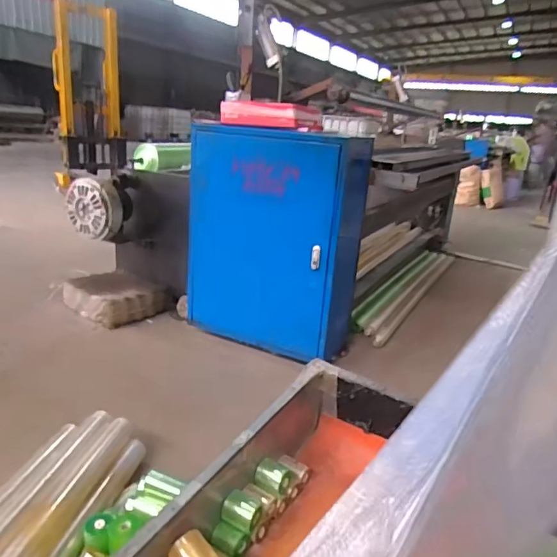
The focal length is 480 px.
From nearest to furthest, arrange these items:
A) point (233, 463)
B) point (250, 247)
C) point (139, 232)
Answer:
1. point (233, 463)
2. point (250, 247)
3. point (139, 232)

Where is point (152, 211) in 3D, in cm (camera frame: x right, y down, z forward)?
(-68.1, -36.2, 261.3)

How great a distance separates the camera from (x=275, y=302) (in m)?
1.949

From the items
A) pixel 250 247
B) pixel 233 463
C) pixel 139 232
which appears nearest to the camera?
pixel 233 463

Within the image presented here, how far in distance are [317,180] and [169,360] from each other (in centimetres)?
92.1

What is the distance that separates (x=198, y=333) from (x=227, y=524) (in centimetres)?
118.7

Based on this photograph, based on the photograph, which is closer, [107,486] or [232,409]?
[107,486]

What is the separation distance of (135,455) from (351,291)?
100.7 centimetres

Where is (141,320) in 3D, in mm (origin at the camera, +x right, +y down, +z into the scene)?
(-644, 197, 2262)

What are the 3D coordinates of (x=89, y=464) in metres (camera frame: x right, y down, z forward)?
(-0.471, 0.464, 1.204)

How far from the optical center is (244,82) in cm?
195.6

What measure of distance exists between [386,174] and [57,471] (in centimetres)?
144.1

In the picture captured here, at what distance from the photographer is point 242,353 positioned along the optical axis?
6.648 ft

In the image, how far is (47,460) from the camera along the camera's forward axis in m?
1.217

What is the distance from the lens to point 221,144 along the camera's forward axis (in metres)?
1.804

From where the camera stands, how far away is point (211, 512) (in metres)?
1.021

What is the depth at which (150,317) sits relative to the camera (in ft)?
7.575

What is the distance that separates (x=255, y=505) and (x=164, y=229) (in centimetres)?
190.4

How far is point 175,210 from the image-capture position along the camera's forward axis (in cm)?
264.3

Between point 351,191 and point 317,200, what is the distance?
13.0 cm

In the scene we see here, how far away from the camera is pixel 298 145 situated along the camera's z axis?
168.2 cm

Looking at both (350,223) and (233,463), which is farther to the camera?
(350,223)

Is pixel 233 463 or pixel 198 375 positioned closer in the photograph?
pixel 233 463
